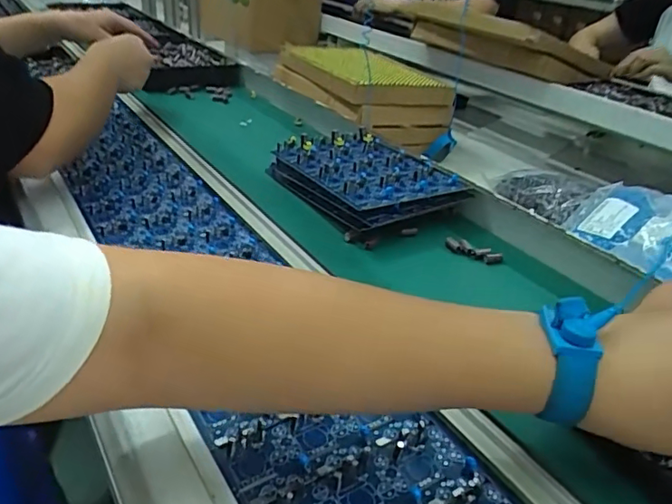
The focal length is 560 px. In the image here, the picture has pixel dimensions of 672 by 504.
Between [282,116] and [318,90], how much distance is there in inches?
7.33

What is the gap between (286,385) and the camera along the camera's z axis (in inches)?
10.65

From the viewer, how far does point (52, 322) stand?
219 millimetres

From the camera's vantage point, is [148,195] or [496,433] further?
[148,195]

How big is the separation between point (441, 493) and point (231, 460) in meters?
0.12

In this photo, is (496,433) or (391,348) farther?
(496,433)

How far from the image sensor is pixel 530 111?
3.709 ft

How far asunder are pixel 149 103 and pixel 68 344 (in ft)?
2.32

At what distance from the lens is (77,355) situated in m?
0.23

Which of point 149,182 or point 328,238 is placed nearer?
point 328,238

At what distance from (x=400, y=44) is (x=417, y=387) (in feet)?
3.51

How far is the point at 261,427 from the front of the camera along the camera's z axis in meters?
0.35

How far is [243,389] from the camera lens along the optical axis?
0.886 feet

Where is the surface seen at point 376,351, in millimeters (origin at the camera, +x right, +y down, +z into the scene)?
(20, 48, 269)

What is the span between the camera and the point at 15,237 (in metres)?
0.24

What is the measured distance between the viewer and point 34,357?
21.7cm

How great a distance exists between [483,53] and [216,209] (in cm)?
63.9

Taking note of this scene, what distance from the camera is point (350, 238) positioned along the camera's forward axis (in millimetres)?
539

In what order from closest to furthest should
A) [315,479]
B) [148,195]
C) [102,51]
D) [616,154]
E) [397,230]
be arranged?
[315,479]
[397,230]
[148,195]
[102,51]
[616,154]

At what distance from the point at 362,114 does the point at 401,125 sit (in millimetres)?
72

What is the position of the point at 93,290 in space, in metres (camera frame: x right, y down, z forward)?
(-0.103, 0.016, 0.236)

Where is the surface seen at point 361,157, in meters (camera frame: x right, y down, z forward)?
(0.028, -0.104, 0.612)

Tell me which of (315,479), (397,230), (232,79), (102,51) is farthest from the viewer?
(232,79)
